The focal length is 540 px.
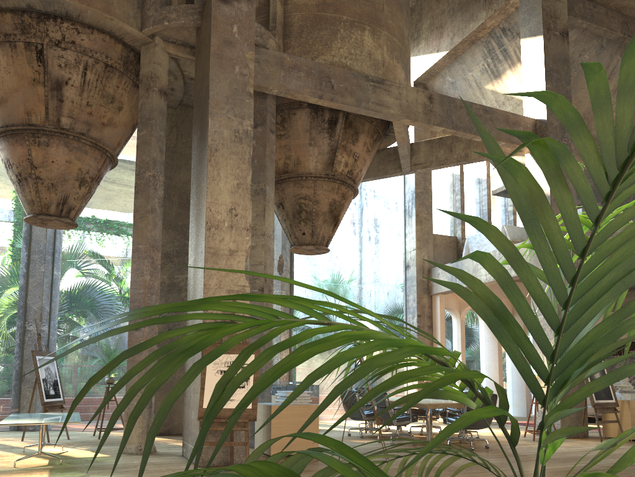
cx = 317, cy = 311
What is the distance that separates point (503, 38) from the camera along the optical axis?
509 inches

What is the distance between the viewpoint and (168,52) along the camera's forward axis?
8.79 meters

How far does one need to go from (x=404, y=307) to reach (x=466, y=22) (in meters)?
38.4

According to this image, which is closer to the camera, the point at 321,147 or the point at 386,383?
the point at 386,383

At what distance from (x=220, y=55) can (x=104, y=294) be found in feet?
115

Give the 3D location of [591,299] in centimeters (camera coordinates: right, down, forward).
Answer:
(25, -1, 51)

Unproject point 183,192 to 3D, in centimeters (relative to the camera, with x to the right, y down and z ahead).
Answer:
(-262, -234, 1064)

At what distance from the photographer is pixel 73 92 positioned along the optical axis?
330 inches

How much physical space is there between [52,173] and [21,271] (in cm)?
3063

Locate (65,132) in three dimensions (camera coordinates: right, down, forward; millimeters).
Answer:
(-3925, -2794, 8486)

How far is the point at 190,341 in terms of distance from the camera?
19.5 inches

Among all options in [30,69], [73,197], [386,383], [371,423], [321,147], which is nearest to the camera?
[386,383]

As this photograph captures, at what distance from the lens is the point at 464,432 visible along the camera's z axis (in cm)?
943

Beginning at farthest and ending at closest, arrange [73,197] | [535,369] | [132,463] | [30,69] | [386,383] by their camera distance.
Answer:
[73,197] → [30,69] → [132,463] → [535,369] → [386,383]

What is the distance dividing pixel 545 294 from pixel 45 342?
12.2 metres

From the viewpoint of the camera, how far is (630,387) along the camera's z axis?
3862 cm

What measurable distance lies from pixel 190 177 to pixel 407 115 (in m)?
4.32

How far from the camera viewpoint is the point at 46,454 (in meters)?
7.04

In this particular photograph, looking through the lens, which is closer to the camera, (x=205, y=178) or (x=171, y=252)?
(x=205, y=178)

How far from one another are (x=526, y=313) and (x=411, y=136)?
620 inches

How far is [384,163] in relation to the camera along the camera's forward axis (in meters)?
12.5

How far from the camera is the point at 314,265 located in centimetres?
5573
